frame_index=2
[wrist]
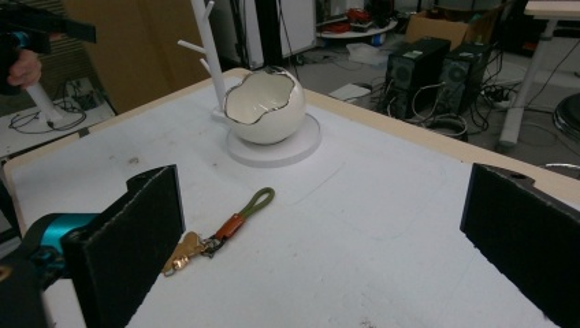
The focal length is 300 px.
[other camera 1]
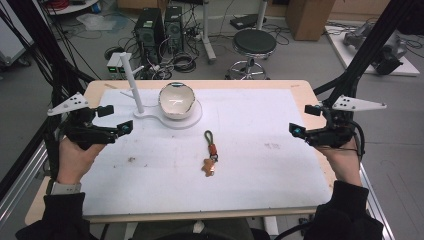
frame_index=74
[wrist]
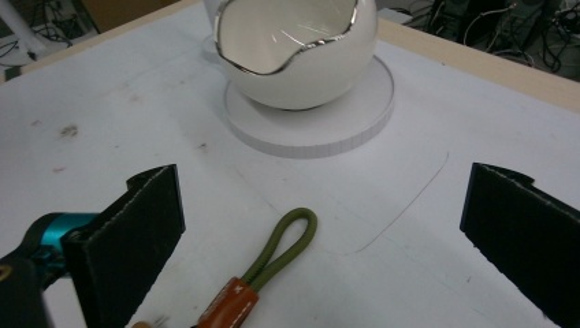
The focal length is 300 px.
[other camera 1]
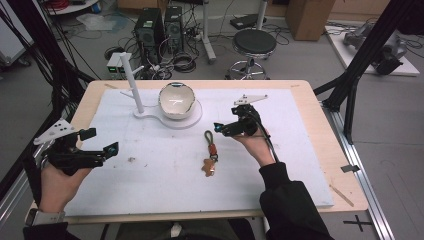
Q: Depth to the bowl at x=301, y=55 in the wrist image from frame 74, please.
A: 19.6cm
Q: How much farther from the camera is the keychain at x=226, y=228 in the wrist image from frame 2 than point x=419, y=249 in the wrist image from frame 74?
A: 17.1cm
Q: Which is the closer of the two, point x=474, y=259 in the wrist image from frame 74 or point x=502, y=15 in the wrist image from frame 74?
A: point x=474, y=259 in the wrist image from frame 74
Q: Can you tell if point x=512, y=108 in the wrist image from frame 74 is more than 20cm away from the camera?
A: yes
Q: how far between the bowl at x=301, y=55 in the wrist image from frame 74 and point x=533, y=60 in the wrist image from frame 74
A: 158.1cm
